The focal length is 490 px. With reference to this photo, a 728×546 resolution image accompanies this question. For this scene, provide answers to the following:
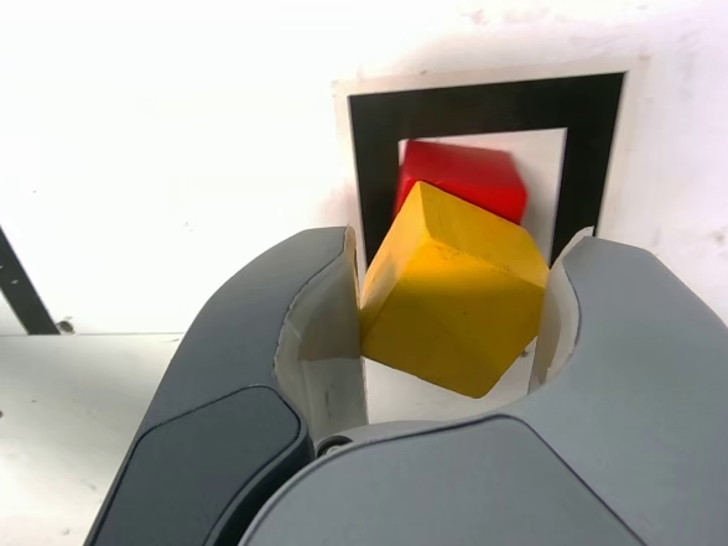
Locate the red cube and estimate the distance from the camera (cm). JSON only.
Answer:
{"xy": [467, 178], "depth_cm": 15.8}

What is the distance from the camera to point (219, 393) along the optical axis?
7.5 cm

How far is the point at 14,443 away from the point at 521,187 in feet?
1.16

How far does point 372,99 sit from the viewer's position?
179 millimetres

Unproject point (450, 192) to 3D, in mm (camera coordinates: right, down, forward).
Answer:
(27, -25, 154)

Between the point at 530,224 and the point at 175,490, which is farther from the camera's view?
the point at 530,224

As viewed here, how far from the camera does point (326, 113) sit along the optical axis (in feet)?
0.60

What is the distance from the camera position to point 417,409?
26.5cm

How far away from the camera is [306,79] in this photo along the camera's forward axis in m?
0.18

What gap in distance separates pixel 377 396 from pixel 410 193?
14.3cm

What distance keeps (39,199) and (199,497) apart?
20.5 cm

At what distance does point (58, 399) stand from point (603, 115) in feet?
1.05

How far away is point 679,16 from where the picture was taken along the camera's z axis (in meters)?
0.16

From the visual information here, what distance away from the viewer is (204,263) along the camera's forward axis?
22.3 centimetres

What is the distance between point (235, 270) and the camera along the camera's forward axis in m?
0.22

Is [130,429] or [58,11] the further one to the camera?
[130,429]

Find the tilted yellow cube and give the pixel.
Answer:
(456, 290)

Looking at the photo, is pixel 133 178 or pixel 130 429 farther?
pixel 130 429

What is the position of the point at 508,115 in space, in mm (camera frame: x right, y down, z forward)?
(53, -58, 179)
